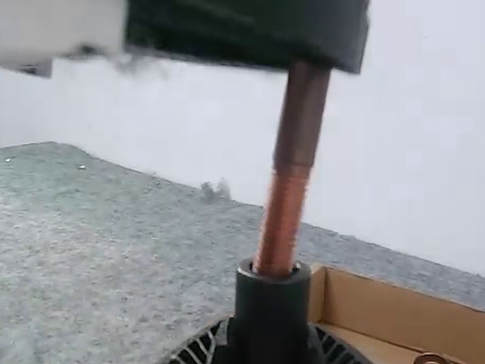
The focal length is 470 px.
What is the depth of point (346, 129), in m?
0.426
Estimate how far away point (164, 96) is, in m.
0.510
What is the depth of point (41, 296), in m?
0.306
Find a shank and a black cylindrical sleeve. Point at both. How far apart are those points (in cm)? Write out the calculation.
Shank: pixel (288, 182), depth ≈ 10.7 cm
Black cylindrical sleeve: pixel (270, 319), depth ≈ 11.1 cm
Offset in the image plane ≈ 3.2 cm
Depth offset = 11.1 − 10.7 = 0.4 cm
Total distance = √(offset in the image plane² + depth offset²) = √(3.2² + 0.4²) = 3.2 cm
